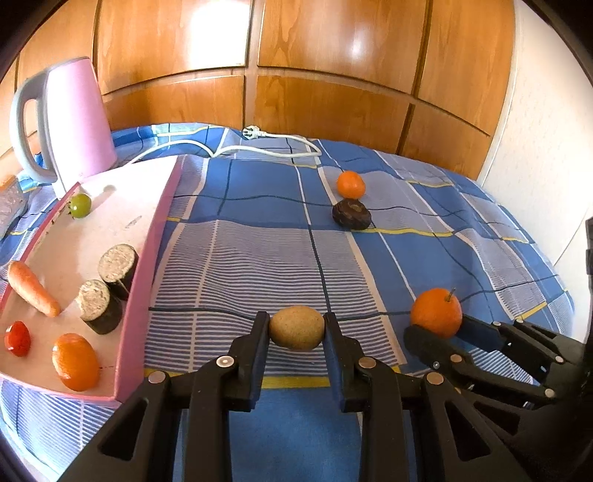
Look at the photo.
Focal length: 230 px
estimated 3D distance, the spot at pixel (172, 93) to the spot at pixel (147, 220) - 34.6 centimeters
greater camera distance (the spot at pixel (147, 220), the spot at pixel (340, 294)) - The spot at pixel (147, 220)
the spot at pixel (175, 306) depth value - 13.8 centimeters
